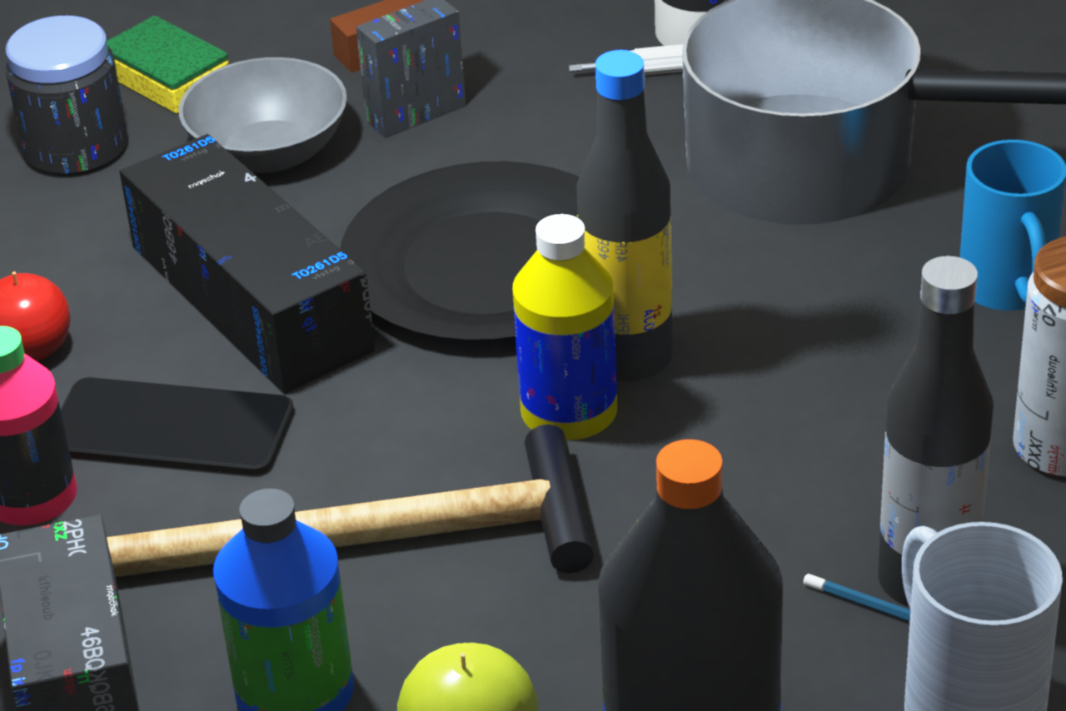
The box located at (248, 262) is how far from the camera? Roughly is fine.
1.7m
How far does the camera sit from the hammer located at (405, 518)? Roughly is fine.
1.6m
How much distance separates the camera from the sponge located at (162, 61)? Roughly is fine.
2.0m
